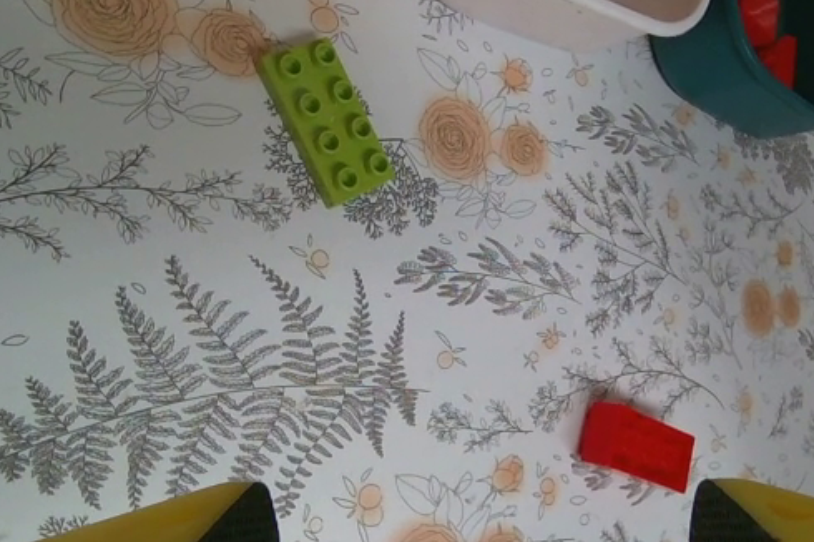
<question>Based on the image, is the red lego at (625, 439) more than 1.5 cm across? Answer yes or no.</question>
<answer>Yes.</answer>
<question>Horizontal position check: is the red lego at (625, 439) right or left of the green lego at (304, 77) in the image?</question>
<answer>Right.</answer>
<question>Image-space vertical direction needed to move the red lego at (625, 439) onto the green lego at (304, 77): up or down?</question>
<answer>Up.</answer>
